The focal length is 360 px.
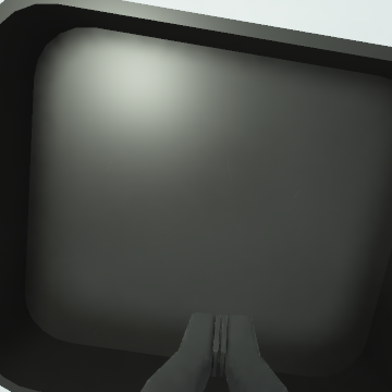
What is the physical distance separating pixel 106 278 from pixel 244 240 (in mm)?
108

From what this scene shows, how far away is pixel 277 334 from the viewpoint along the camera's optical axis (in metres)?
0.282

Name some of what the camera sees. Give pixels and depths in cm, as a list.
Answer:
- bin (205, 195): 26.3 cm

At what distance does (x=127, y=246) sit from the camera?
277 millimetres

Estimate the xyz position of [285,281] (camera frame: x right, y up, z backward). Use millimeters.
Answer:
(68, -65, -272)

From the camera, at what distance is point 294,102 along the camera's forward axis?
243 mm

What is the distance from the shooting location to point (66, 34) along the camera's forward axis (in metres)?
0.249

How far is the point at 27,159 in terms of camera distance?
266mm

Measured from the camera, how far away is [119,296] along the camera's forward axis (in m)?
0.287

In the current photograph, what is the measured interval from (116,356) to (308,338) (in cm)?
15.0

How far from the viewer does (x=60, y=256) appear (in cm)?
28.4

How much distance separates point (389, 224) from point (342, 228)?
0.034m

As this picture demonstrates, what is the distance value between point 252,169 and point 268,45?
85mm

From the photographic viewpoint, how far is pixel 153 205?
268 mm

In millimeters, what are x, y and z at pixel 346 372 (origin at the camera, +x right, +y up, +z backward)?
(119, -140, -279)
